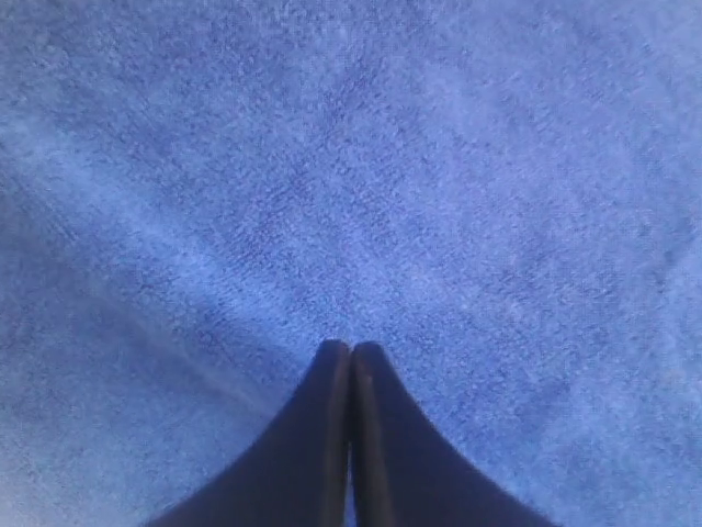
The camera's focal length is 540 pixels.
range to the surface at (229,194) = 13.5 cm.
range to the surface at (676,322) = 15.0 cm.
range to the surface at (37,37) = 12.9 cm.
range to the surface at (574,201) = 14.6 cm.
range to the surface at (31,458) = 12.7 cm.
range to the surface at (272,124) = 13.6 cm.
